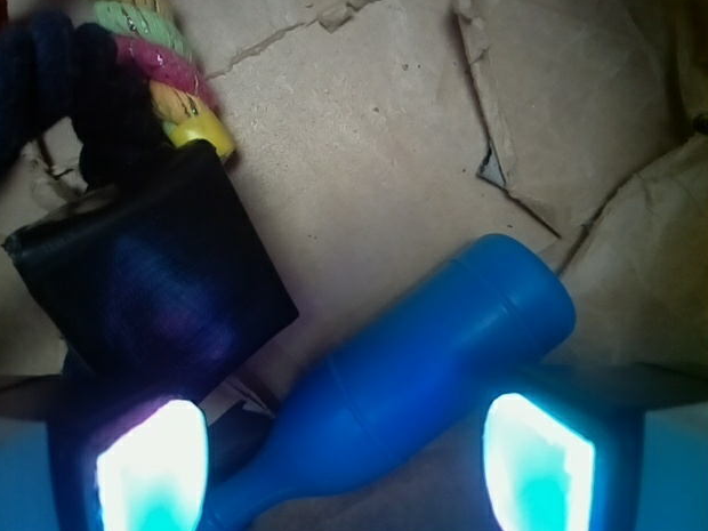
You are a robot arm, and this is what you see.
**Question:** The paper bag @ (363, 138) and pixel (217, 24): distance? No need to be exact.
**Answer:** Around 49 millimeters

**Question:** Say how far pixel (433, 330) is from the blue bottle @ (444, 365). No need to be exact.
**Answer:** Around 8 millimeters

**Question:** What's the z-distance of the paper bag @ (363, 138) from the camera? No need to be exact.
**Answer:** Around 104 millimeters

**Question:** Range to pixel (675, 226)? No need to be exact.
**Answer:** Around 98 millimeters

